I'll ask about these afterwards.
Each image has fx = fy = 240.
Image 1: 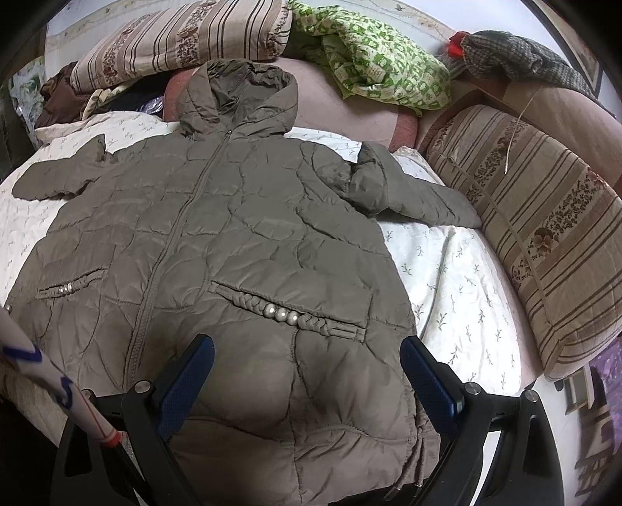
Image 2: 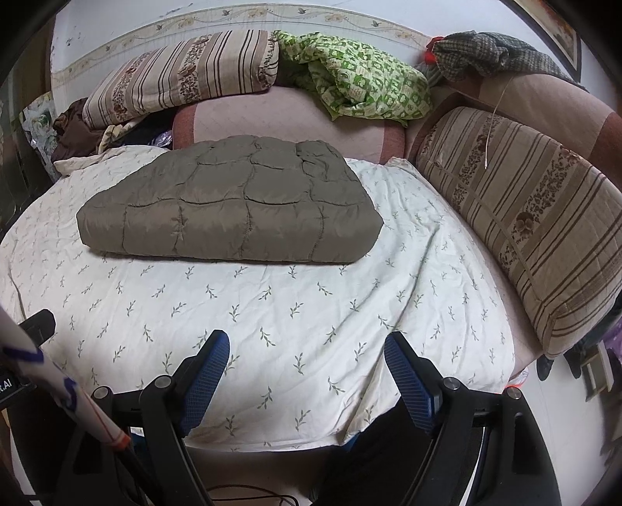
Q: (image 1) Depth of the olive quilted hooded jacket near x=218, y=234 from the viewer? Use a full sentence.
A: Seen from the camera, the olive quilted hooded jacket near x=218, y=234 lies at a depth of 24.2 centimeters.
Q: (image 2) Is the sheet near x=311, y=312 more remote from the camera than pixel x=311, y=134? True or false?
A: false
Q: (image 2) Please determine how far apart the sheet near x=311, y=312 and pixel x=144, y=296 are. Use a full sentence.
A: A straight line from the sheet near x=311, y=312 to pixel x=144, y=296 would be 23.6 centimeters long.
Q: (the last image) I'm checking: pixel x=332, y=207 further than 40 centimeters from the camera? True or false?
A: false
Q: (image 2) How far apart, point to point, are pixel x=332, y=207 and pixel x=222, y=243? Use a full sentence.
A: The 3D distance between pixel x=332, y=207 and pixel x=222, y=243 comes to 16.0 centimeters.
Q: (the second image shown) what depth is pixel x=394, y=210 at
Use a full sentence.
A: Seen from the camera, pixel x=394, y=210 lies at a depth of 49.4 centimeters.
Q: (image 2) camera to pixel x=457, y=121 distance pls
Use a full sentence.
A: The distance between the lens and pixel x=457, y=121 is 53.4 centimeters.
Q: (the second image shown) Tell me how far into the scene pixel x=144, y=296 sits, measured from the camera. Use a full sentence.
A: The distance between the lens and pixel x=144, y=296 is 27.7 centimeters.
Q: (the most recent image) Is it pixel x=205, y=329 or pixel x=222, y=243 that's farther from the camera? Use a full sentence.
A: Between pixel x=205, y=329 and pixel x=222, y=243, the greater distance from the camera belongs to pixel x=222, y=243.
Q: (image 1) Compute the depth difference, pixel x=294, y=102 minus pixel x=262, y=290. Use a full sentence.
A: The difference in camera distance, pixel x=294, y=102 minus pixel x=262, y=290, is 26.0 centimeters.
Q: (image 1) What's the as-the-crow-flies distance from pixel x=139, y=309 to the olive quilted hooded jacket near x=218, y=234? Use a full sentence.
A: The real-world distance between pixel x=139, y=309 and the olive quilted hooded jacket near x=218, y=234 is approximately 11.5 centimeters.
